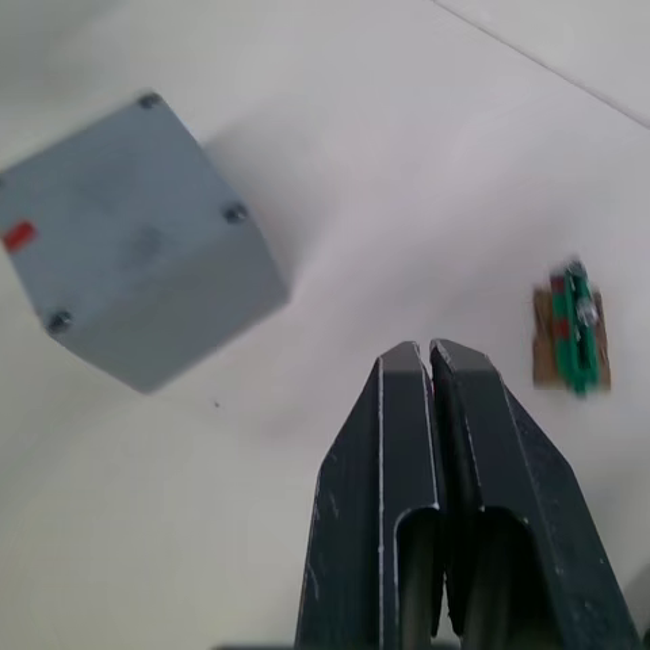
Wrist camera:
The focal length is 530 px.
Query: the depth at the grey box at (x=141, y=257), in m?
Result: ~0.157 m
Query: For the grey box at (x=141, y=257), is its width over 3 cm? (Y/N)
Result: Y
